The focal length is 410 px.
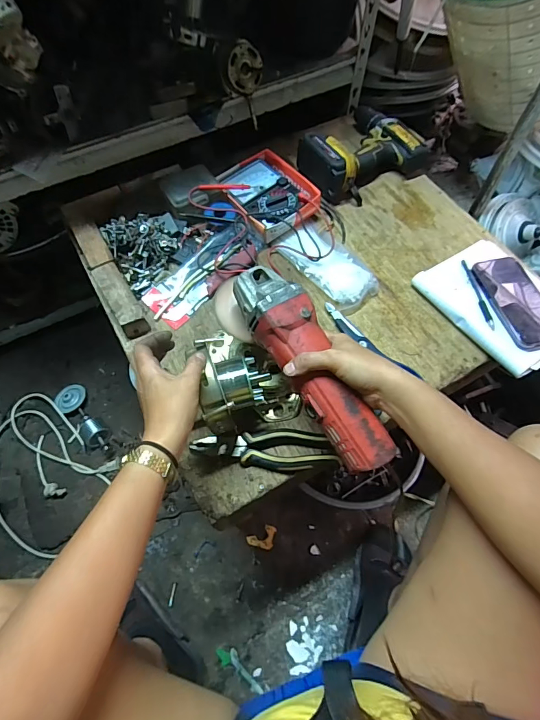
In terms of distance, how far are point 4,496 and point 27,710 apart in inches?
27.25

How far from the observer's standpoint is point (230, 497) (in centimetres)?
52.0

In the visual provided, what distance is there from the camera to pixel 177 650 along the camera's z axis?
2.130ft

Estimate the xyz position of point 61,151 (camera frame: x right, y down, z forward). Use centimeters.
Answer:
(-34.7, -34.8, 66.8)

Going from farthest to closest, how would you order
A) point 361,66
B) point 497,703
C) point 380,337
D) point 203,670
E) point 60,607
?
point 361,66, point 203,670, point 380,337, point 497,703, point 60,607

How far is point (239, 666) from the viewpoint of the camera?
699 millimetres

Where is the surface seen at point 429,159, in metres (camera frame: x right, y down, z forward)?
(0.414, -0.523, 1.062)

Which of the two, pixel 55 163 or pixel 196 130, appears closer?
pixel 55 163

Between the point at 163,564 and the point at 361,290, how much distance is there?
617 millimetres

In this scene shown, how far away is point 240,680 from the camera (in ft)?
2.26

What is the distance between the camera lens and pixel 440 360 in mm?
613

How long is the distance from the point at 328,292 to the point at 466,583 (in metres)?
0.42

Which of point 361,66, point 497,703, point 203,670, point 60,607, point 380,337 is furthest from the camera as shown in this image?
point 361,66

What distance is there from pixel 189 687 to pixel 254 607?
34.1 cm

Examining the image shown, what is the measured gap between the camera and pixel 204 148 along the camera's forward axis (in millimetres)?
876

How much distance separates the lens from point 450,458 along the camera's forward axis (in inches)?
14.60

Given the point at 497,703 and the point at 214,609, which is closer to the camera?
the point at 497,703

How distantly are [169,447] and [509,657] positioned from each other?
366 mm

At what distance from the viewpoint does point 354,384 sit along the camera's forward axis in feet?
1.36

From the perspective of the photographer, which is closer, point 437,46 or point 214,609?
point 214,609

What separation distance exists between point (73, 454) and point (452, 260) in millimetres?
828

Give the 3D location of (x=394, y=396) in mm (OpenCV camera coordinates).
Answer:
(122, 35, 402)

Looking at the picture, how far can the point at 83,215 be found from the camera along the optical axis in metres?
0.69
